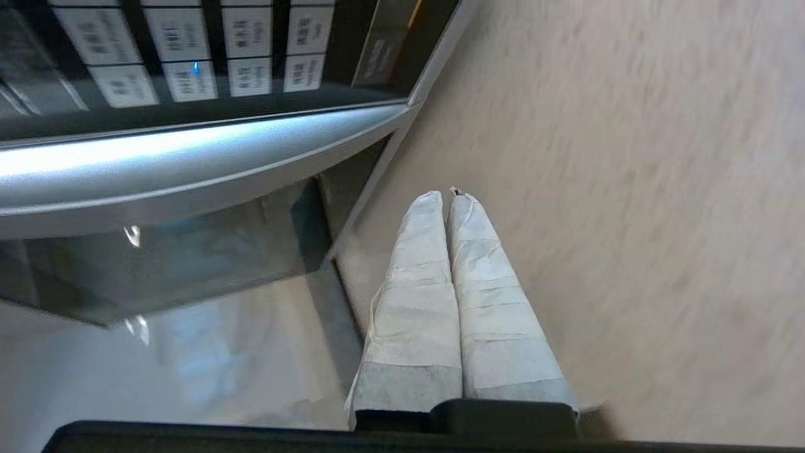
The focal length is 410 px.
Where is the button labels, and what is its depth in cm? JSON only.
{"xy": [182, 50], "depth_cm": 13.6}
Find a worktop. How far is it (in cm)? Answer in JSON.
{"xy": [629, 189], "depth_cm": 15.7}
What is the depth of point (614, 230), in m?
0.167
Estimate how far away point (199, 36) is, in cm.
13.3
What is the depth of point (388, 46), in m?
0.170
